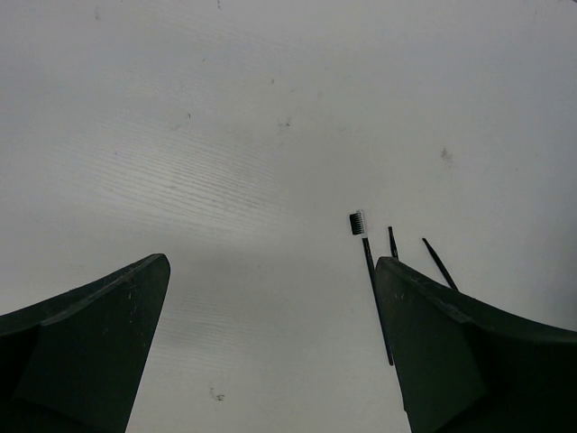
Camera-to-point at (x=103, y=20) range? Answer in a sentence.
The image puts the point at (x=103, y=20) at a depth of 301 millimetres.
Please report the distance between the lens and the point at (x=235, y=94). Answer in a sentence.
From the lens, the point at (x=235, y=94) is about 334 millimetres away.
Less than 230 millimetres between the lens and the point at (x=427, y=360)?
Yep
How far does the point at (x=337, y=189) sit from the point at (x=527, y=181)? Answer in a sentence.
The real-world distance between the point at (x=527, y=181) and the point at (x=337, y=189) is approximately 262 millimetres.
